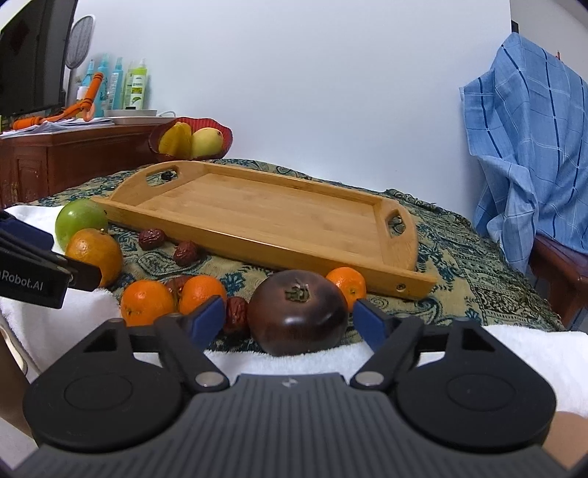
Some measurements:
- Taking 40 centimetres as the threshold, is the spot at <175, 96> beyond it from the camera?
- yes
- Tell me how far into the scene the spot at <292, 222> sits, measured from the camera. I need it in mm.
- Approximately 329 millimetres.
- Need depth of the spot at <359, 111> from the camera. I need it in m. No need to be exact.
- Maybe 0.73 metres.
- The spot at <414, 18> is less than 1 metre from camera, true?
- yes
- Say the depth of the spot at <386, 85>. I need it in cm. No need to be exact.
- 69 centimetres, roughly.
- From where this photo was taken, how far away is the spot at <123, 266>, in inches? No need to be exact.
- I'd estimate 8 inches.
